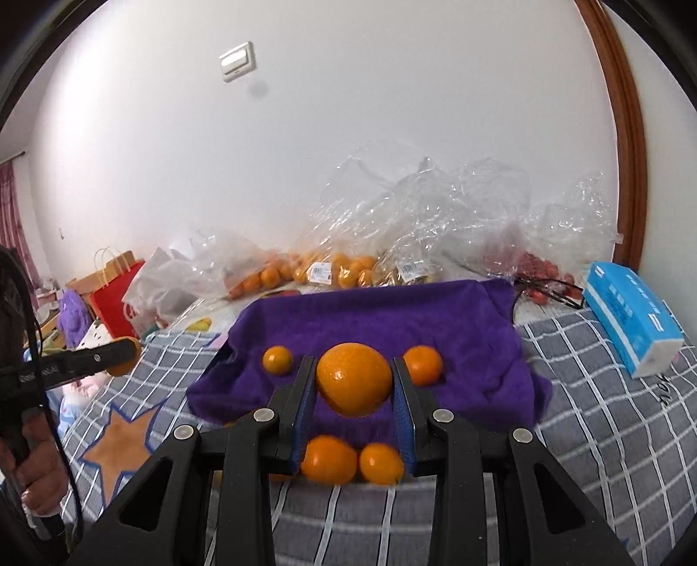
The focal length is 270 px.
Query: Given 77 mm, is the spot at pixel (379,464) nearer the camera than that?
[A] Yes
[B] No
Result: [B]
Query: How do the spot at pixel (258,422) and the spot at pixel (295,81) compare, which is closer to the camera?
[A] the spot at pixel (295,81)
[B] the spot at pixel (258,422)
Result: [B]
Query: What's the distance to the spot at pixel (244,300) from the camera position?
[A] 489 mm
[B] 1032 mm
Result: [A]
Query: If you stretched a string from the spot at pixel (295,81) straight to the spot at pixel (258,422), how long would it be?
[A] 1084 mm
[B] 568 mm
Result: [B]
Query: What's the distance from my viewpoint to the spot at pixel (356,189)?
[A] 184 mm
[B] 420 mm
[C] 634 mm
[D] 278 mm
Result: [B]
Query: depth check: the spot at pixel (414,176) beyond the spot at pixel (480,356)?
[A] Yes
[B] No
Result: [A]
